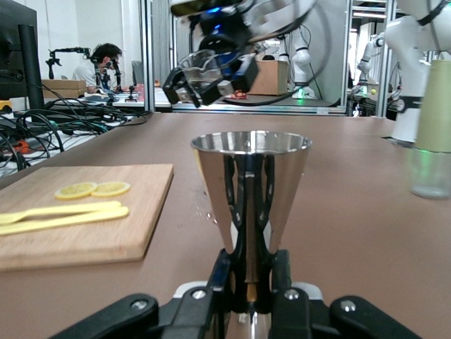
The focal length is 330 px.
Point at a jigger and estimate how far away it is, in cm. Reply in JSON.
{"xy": [251, 169], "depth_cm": 10.8}
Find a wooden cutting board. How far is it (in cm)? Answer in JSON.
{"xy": [113, 240], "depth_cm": 35.8}
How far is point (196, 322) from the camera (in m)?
0.100
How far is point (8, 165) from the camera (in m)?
0.677
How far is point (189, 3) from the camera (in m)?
0.456
